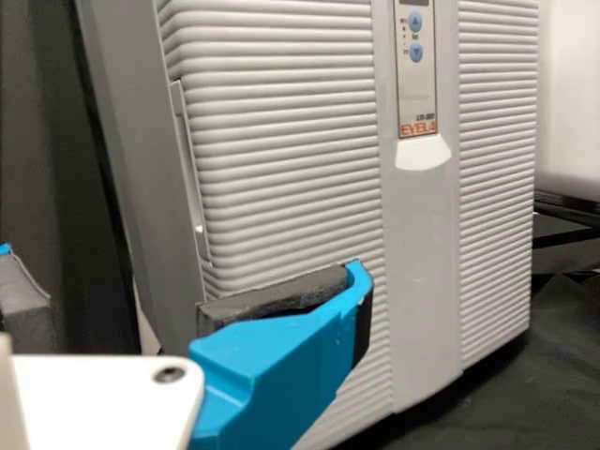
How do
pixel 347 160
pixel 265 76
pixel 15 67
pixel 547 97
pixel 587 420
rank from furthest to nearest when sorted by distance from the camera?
pixel 15 67 > pixel 547 97 > pixel 587 420 > pixel 347 160 > pixel 265 76

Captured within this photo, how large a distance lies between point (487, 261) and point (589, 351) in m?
0.165

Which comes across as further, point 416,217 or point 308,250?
point 416,217

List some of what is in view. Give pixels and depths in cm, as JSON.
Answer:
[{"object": "narrow edge strip", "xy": [189, 172], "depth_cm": 25.2}, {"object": "control panel", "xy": [415, 83], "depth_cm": 30.5}, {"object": "incubator door", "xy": [280, 187], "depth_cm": 25.9}]

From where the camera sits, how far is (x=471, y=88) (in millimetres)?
337

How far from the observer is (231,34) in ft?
0.749

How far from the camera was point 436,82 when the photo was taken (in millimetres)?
316

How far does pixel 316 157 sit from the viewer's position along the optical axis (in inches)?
10.56

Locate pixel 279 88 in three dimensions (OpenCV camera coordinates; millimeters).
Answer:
(-10, -78, 248)

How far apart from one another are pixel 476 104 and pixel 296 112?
0.565ft

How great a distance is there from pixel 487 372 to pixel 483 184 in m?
0.192

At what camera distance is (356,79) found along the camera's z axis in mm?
275

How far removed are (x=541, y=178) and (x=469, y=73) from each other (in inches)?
7.64

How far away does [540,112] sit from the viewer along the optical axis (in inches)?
17.35

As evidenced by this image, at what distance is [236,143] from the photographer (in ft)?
0.787

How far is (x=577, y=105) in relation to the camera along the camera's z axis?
1.327 feet

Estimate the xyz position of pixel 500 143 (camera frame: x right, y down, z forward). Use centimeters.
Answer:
(17.7, -6.8, 37.0)

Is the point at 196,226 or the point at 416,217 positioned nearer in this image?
the point at 196,226
